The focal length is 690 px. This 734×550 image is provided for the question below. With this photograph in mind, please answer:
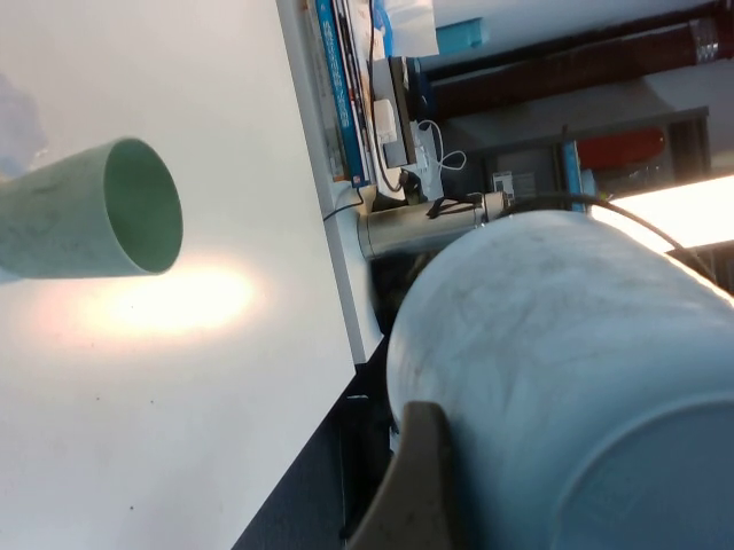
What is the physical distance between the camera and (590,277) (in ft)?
0.37

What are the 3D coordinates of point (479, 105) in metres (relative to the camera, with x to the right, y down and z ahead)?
(0.417, -0.637, 2.476)

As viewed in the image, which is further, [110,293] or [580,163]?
[580,163]

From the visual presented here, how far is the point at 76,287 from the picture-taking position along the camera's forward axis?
1.516 ft

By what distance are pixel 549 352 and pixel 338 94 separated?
0.90 metres

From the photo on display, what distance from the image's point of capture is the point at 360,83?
38.90 inches

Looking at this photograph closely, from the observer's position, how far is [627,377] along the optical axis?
88 mm

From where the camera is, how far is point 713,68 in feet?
7.69

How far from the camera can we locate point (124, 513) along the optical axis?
464 millimetres

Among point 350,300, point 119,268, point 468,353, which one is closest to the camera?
point 468,353

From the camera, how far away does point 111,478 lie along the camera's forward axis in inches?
18.07

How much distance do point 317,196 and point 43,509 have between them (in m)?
0.63

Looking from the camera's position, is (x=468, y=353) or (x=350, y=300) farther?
(x=350, y=300)

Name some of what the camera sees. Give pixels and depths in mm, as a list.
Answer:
- pale green cup (92, 212): 354 mm

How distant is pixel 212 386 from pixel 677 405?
0.55 meters

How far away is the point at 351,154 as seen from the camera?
97.0 cm

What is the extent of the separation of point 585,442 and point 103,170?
1.061 feet

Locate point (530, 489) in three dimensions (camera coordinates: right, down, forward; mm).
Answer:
(21, 26, 88)
